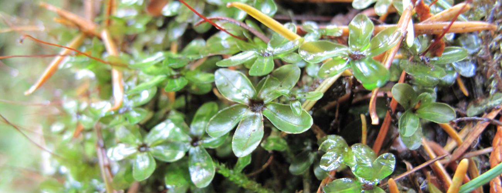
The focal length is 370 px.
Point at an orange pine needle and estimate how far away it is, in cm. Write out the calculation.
Position in the image: (114, 71)
Opposite edges: (105, 29), (120, 107)
Size in pixels = sqrt((120 - 105)^2 + (107 - 29)^2) = 79 px
Real size: about 1.2 cm
Depth = focal length * real size / size in pixels = 370 * 1.2 / 79 = 5.6 cm
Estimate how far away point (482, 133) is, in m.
0.045
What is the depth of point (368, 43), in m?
0.037
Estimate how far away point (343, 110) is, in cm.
4.7
